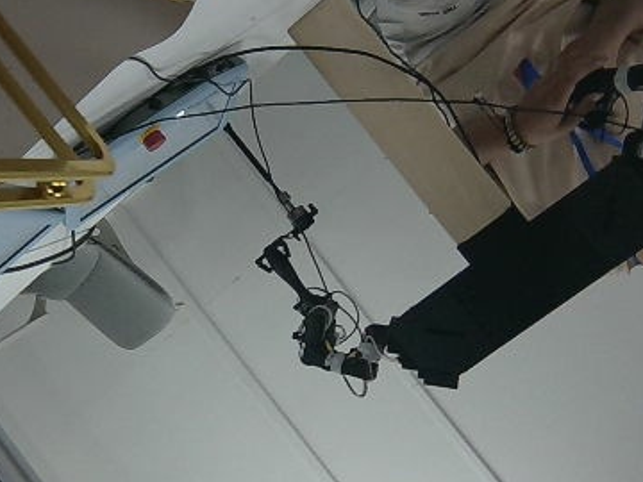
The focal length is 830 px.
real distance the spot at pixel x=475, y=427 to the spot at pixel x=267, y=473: 0.69 metres
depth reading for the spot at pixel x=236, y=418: 2.67 metres
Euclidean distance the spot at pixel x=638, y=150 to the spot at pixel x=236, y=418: 1.81 metres
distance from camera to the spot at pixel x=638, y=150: 1.17 metres
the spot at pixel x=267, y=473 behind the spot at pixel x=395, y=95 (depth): 1.49 metres
